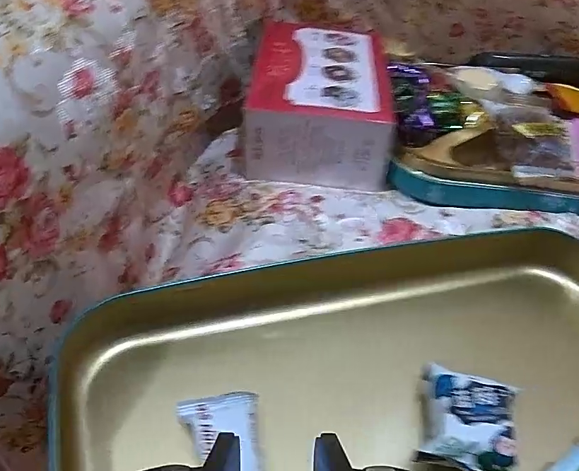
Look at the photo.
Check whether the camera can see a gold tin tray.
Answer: Yes.
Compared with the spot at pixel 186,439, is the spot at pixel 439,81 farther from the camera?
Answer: Yes.
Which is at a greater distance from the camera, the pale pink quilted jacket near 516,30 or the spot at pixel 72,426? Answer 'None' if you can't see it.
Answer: None
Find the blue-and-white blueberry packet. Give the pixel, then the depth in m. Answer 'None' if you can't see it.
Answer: 471,414, 0.213m
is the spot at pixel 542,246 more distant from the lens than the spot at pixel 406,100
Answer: No.
